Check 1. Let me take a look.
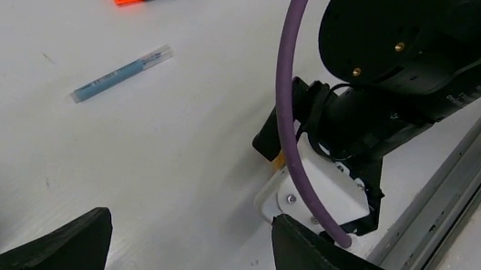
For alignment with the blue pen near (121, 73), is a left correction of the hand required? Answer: Yes
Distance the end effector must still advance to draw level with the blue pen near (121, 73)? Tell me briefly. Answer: Still 237 millimeters.
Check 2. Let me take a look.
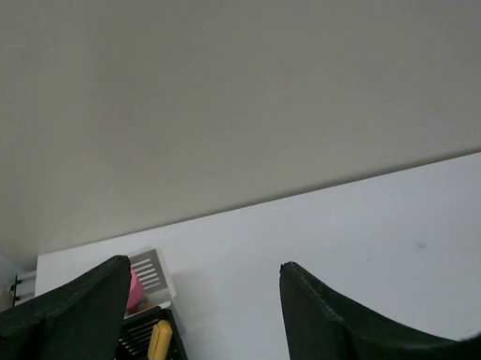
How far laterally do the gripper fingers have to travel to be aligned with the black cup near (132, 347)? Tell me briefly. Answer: About 97 millimeters to the left.
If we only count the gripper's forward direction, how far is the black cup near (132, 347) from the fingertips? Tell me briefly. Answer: That'd be 84 millimeters.
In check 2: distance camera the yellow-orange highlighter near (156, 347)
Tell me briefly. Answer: It's about 402 millimeters away.
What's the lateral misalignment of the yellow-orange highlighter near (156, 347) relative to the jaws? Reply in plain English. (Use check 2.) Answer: 62 millimeters to the left to line up with the yellow-orange highlighter near (156, 347).
